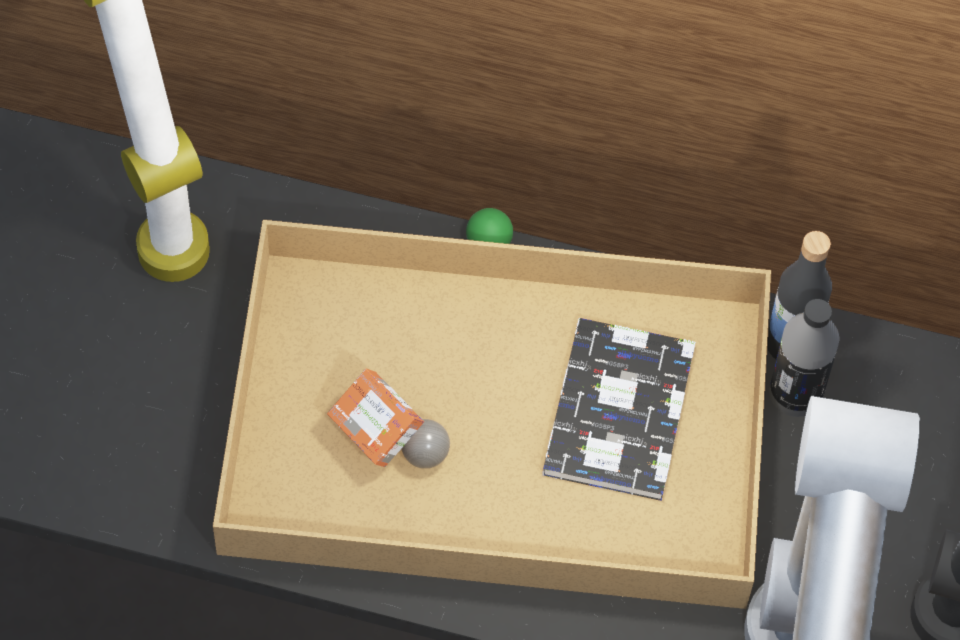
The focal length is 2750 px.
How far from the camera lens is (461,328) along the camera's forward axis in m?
3.259

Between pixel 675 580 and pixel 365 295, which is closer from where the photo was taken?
pixel 675 580

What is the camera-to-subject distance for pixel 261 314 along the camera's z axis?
3.262 meters

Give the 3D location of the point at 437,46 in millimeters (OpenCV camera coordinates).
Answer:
(-57, -366, 3679)

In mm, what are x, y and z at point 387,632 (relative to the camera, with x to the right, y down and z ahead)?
(-134, 451, 3975)

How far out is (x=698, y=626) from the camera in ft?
10.118

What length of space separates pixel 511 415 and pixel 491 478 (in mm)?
85

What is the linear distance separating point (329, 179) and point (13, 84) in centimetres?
48.6

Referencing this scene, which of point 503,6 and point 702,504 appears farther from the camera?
point 503,6

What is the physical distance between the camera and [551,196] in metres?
3.926

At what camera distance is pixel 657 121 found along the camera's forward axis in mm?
3694

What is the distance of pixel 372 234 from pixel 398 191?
79.3cm

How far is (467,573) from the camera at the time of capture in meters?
3.088

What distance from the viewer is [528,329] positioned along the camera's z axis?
3.261 metres

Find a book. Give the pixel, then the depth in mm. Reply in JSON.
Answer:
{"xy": [619, 409], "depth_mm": 3193}

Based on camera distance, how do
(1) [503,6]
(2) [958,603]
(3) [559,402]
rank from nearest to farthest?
(2) [958,603]
(3) [559,402]
(1) [503,6]

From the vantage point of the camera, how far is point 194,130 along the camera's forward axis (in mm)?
4027

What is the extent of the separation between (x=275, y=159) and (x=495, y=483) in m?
1.024
